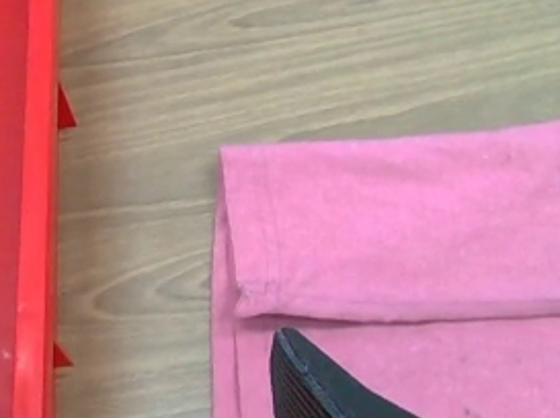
The estimated depth of the spot at 76,388 from the camera is thirty-eight centimetres.
The distance between the lens and the spot at 87,226 is forty-three centimetres.
Measured from the camera, the spot at 269,263 is forty centimetres away.
